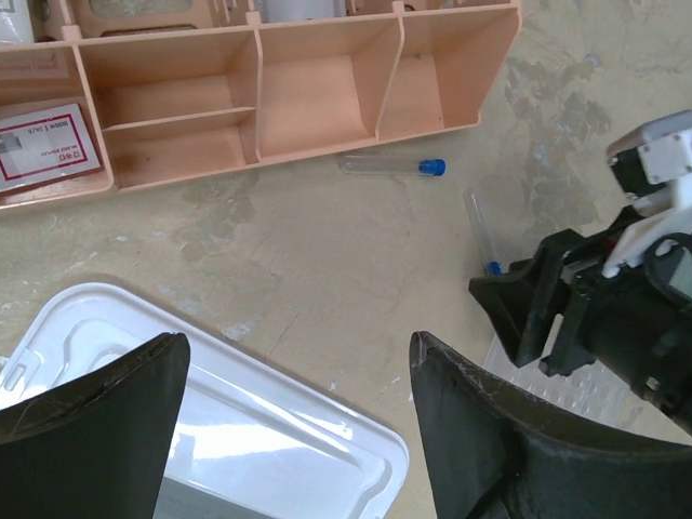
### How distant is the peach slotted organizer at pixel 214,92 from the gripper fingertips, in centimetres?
Looks like 20.2 centimeters.

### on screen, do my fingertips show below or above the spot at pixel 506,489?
The fingertips appear above the spot at pixel 506,489 in the image.

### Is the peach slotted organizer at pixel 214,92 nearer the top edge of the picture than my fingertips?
Yes.

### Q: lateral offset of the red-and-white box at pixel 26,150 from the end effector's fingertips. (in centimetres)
15.3 centimeters to the left or so.

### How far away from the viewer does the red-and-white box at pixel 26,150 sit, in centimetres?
25.1 centimeters or so.

